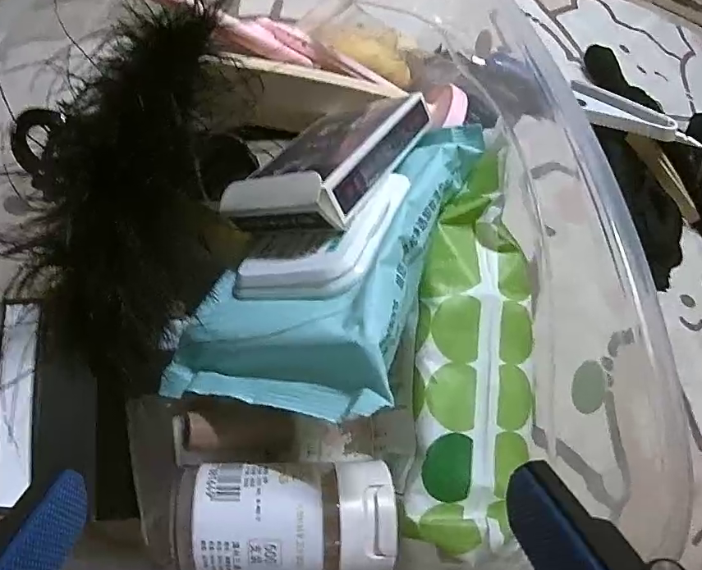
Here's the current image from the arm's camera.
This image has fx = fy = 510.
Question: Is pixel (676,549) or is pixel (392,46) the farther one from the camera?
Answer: pixel (392,46)

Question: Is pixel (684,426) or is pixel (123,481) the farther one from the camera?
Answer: pixel (123,481)

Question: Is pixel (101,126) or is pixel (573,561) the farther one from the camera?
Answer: pixel (101,126)

